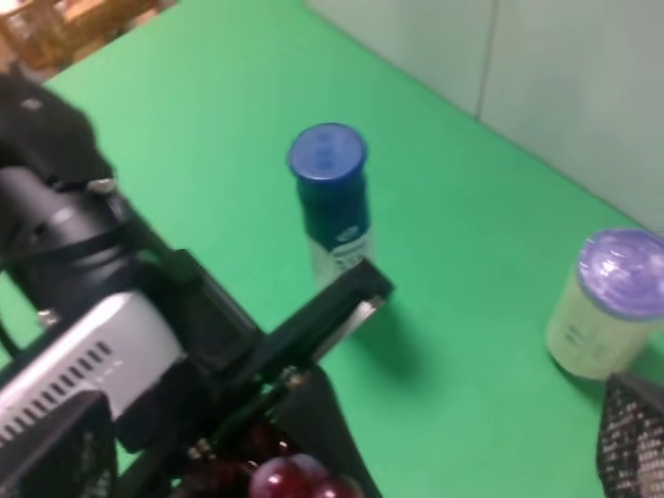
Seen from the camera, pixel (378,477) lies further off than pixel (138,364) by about 25.3 centimeters.
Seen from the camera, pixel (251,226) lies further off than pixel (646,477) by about 45.9 centimeters.
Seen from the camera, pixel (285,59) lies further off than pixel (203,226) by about 12.9 centimeters.
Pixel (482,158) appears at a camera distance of 59.2 centimeters.
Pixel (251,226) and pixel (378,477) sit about 24.3 centimeters from each other.
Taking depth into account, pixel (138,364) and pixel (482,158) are 47.3 centimeters apart.
